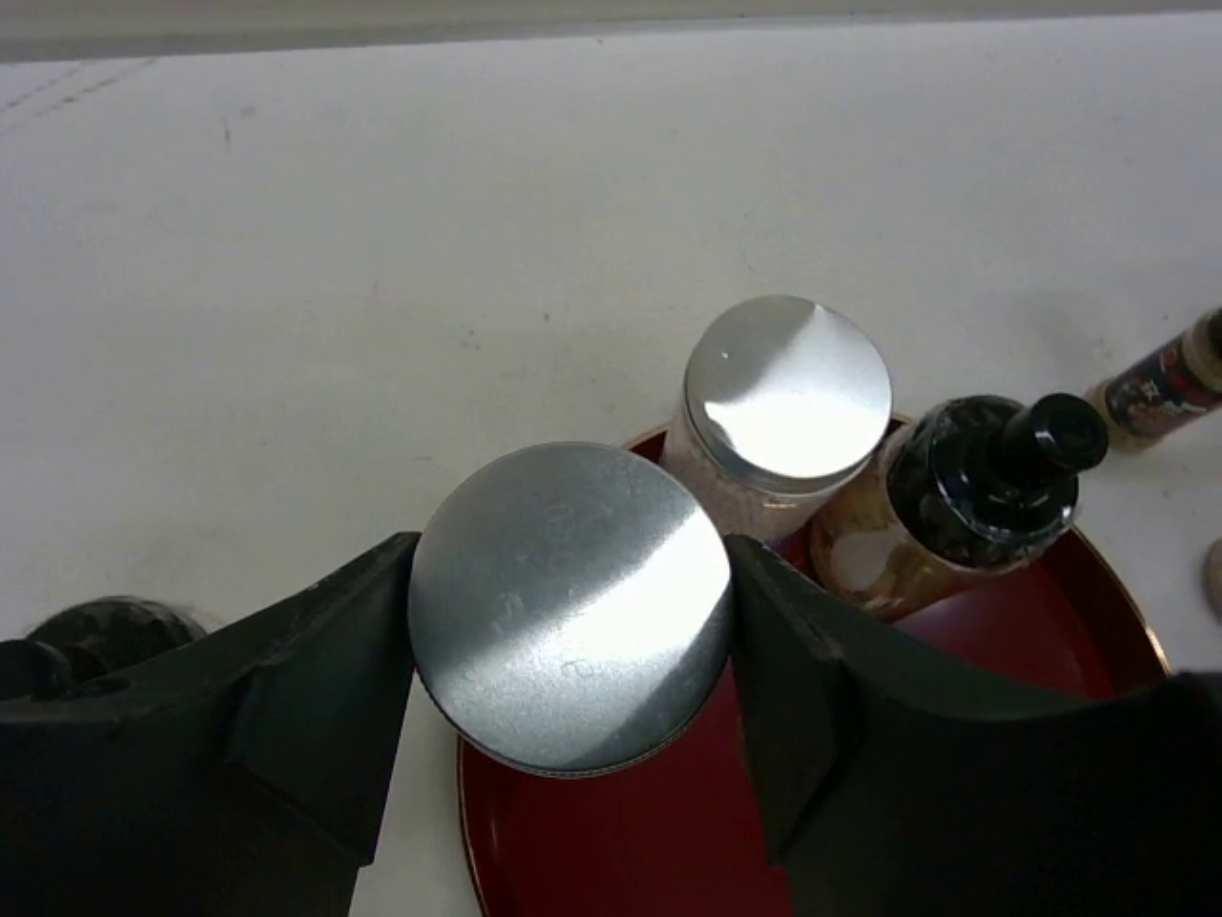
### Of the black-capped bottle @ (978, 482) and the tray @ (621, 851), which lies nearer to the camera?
The black-capped bottle.

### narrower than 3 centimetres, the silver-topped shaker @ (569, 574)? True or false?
False.

